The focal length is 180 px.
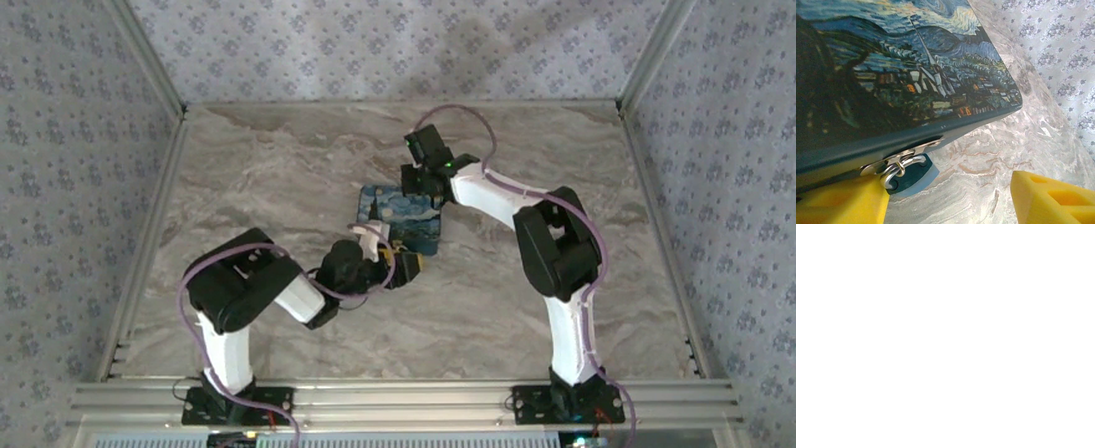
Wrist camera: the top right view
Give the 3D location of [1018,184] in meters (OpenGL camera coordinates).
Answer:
(0.032, -0.033, -0.082)

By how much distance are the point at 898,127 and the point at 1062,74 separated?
64.1 cm

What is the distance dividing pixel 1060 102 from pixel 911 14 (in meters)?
0.625

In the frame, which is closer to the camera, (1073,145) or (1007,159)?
(1007,159)

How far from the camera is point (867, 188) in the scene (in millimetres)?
71

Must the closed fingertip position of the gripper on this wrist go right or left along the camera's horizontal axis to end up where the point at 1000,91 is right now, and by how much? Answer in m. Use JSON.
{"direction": "right", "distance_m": 0.026}

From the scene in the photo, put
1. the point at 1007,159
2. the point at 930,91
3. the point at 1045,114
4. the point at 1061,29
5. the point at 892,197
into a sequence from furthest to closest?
the point at 1061,29 > the point at 1045,114 > the point at 1007,159 > the point at 892,197 > the point at 930,91

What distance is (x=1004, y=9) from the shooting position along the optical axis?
0.635 metres

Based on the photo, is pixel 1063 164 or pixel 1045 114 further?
pixel 1045 114

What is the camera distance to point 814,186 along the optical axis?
0.058m

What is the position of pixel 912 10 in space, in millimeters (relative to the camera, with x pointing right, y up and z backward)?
(-15, 44, -78)

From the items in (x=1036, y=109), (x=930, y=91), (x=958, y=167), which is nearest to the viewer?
(x=930, y=91)

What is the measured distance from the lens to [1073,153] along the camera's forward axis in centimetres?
39.6

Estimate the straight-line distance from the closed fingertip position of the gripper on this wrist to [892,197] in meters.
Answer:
0.041

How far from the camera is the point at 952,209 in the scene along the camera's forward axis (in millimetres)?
133

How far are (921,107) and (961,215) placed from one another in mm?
109

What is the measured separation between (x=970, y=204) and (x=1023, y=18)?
64.3cm

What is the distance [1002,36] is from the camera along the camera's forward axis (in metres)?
0.476

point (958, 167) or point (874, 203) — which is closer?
point (874, 203)

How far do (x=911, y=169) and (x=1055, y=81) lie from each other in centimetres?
61.6

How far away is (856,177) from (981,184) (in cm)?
11.8

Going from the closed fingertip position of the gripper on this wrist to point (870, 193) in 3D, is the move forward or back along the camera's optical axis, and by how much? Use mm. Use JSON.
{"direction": "back", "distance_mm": 22}

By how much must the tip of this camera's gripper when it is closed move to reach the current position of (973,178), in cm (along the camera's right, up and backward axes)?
(2.2, -2.4, -6.9)

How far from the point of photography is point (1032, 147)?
10.83 inches

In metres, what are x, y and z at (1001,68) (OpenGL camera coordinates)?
(0.032, 0.027, -0.112)

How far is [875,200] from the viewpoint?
7.7 cm

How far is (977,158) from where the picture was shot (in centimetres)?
17.8
